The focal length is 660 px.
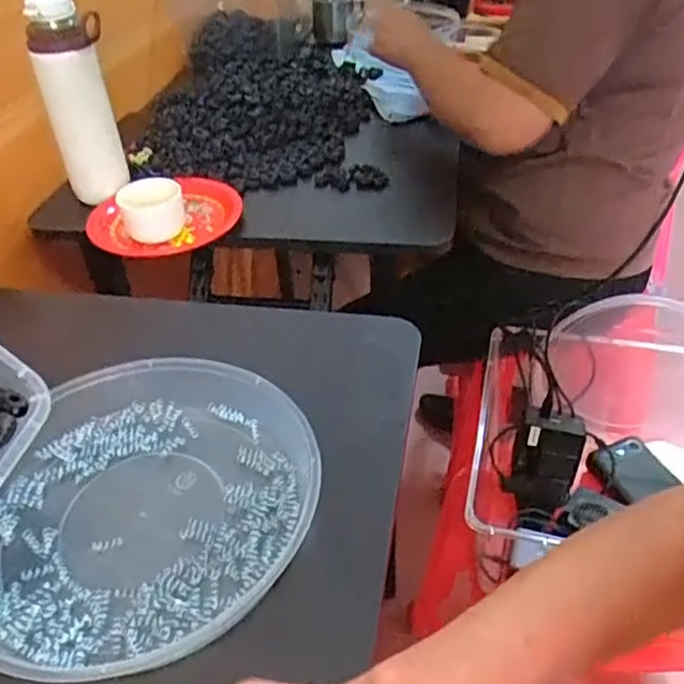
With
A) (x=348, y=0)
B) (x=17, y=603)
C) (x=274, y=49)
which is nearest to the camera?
(x=17, y=603)

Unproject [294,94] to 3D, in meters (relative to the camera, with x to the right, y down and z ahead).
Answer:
(-0.070, -0.365, 0.977)

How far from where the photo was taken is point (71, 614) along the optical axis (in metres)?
0.386

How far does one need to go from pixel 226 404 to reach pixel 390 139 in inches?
22.27

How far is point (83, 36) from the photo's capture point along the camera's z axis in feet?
2.193

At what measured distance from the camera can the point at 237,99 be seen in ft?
3.030

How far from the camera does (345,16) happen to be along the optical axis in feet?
4.013

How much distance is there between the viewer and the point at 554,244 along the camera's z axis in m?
0.917

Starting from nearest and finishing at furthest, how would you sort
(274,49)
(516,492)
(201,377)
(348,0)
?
1. (201,377)
2. (516,492)
3. (274,49)
4. (348,0)

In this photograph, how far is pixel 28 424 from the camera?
430mm

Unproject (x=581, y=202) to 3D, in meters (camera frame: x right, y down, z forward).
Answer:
(0.323, -0.189, 0.891)

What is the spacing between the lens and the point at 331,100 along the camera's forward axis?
975 millimetres

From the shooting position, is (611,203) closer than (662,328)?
No

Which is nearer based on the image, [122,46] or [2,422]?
[2,422]

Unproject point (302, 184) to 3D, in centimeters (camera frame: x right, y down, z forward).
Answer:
(-4.9, -19.6, 82.3)

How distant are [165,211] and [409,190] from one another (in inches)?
12.97

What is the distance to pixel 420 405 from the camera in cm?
155.5

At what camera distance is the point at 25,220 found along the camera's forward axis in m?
0.758

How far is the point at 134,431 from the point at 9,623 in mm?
153

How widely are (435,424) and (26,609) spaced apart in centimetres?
123.5

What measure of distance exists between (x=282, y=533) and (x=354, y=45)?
0.986 metres

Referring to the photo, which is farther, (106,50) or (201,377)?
(106,50)

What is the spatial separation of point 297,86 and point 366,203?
283 millimetres
